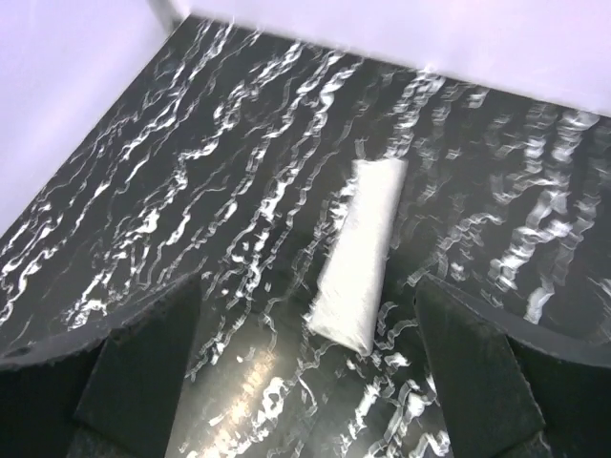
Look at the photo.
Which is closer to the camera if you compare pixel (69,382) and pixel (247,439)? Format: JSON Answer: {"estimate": "pixel (69,382)"}
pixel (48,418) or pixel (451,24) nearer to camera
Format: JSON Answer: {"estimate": "pixel (48,418)"}
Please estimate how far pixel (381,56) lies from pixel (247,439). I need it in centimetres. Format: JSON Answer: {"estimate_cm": 58.6}
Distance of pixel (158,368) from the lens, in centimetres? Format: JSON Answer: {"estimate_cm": 10.9}
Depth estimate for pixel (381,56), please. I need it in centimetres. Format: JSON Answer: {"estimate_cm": 60.8}
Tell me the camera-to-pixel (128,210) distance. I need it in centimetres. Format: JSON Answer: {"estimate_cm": 58.5}
